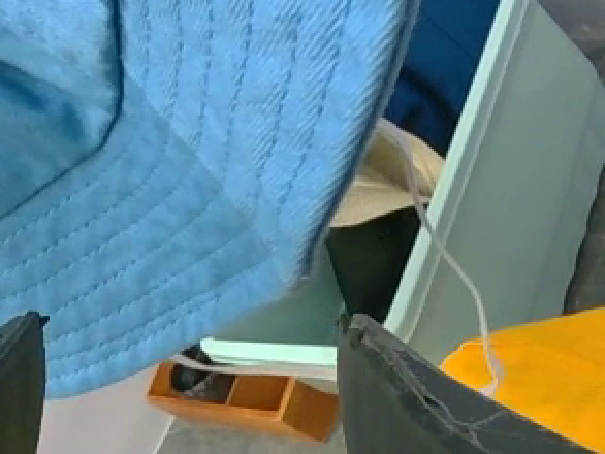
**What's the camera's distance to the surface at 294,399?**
around 64.9 cm

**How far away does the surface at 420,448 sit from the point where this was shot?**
around 9.6 cm

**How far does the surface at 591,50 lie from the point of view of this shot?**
around 65.9 cm

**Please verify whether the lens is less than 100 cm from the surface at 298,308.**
yes

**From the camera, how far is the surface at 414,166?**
around 55.6 cm

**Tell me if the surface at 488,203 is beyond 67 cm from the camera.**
no

